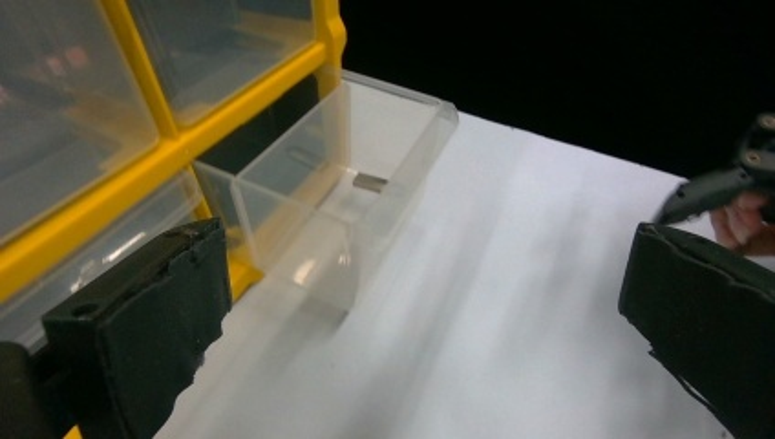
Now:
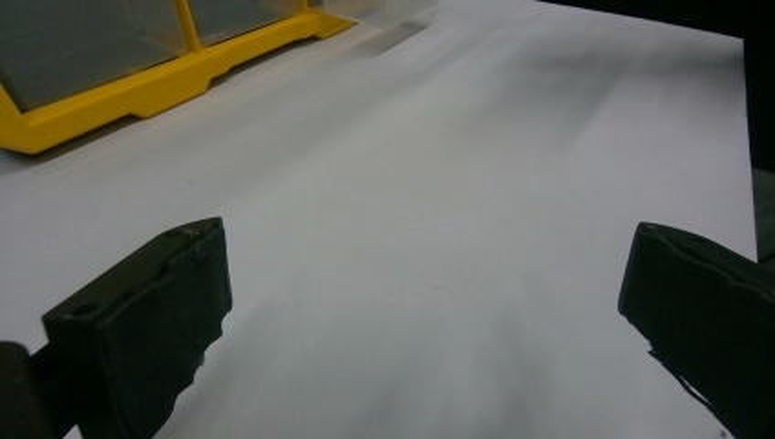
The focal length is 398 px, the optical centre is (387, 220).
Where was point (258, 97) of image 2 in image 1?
out of view
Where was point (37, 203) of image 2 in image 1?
out of view
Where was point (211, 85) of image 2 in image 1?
out of view
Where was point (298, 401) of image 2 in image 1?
out of view
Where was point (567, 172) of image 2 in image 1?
out of view
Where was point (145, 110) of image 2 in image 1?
out of view
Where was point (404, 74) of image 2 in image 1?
[384, 384]
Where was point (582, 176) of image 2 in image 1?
out of view
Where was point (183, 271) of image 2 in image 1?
on the gripper
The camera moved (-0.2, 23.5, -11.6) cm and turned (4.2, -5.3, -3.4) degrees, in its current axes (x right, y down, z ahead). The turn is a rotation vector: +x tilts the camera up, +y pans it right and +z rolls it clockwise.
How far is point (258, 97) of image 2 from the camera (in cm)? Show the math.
Match in image 1: out of view, so can't triangulate
Estimated depth ≈ 29.8 cm
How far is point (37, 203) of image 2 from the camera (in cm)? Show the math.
Match in image 1: out of view, so can't triangulate
Estimated depth ≈ 20.5 cm
